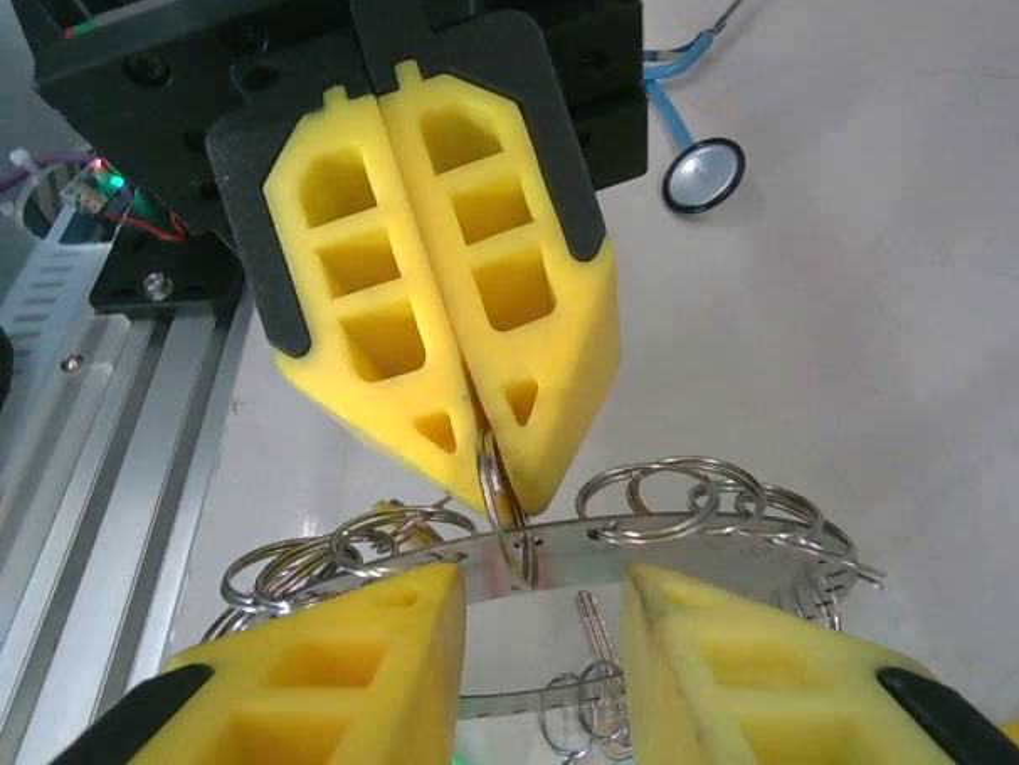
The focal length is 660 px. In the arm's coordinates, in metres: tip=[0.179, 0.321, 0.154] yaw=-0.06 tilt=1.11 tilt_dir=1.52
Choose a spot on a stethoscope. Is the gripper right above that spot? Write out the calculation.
Stethoscope: at (703, 175)
Going straight down, the gripper lands at: (545, 736)
Error right in the picture ≈ 0.082 m
Error up in the picture ≈ 0.255 m
Picture right, in the arm's axes = (cos(yaw), sin(yaw)) = (cos(-0.06), sin(-0.06)) = (0.998, -0.060)
Picture up, in the arm's axes = (-sin(yaw), cos(yaw)) = (0.060, 0.998)
Move = error right × picture right + error up × picture up = 0.082 × (0.998, -0.060) + 0.255 × (0.060, 0.998) = (0.097, 0.250) m
New position = tip + move = (0.179, 0.321) + (0.097, 0.250) = (0.276, 0.571) m
Distance to move = √(0.097² + 0.250²) = 0.268 m
Lined up (within 0.02 m)? 0.268 ≥ 0.02, so no
